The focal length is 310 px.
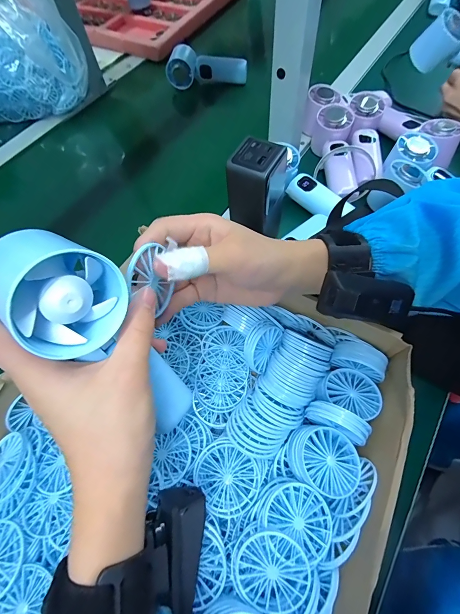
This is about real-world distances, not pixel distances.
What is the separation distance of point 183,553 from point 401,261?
0.254 metres

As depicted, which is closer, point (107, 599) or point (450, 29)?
point (107, 599)

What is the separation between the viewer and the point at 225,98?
0.644m

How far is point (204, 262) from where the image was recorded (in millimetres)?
205

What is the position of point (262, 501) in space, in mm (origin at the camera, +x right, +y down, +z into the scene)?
(25, 153, 241)

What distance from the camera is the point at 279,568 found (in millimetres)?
214

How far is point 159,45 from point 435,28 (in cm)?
50.5

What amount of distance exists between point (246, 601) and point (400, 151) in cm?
50.6

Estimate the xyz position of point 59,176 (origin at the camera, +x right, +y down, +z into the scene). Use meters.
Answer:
(-0.388, -0.297, 0.699)

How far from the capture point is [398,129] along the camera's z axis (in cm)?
47.8

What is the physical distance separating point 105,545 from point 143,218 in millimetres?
793

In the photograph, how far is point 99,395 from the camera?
6.38 inches

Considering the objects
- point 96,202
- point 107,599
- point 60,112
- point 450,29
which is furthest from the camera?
point 96,202

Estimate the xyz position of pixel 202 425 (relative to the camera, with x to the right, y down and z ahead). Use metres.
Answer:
(-0.026, 0.110, 0.285)

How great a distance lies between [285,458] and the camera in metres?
0.268

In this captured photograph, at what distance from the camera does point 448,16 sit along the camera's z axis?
0.427 metres

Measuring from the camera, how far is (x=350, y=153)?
0.444m

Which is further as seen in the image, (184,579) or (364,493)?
(364,493)

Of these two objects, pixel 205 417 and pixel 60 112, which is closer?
pixel 205 417

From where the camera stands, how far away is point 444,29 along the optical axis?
423 mm

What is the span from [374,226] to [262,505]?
24.4 centimetres

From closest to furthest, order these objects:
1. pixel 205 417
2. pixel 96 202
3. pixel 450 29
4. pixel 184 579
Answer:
pixel 184 579 → pixel 205 417 → pixel 450 29 → pixel 96 202

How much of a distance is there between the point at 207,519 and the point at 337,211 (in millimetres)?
353
